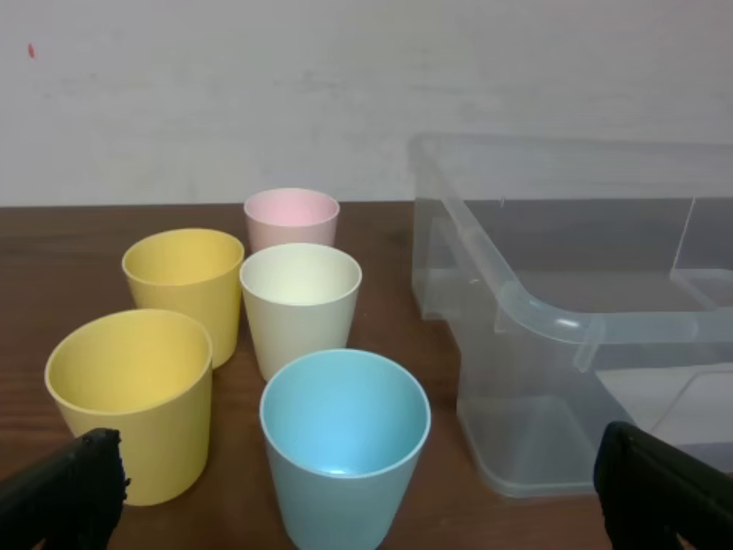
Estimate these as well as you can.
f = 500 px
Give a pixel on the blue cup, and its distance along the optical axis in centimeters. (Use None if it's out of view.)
(345, 443), 27.8cm

